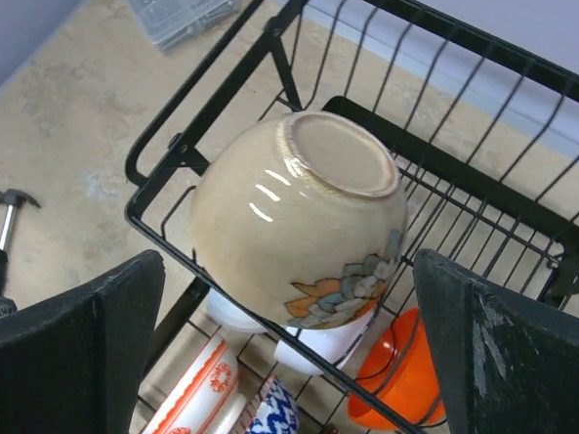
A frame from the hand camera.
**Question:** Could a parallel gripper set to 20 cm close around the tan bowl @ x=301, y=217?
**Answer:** Yes.

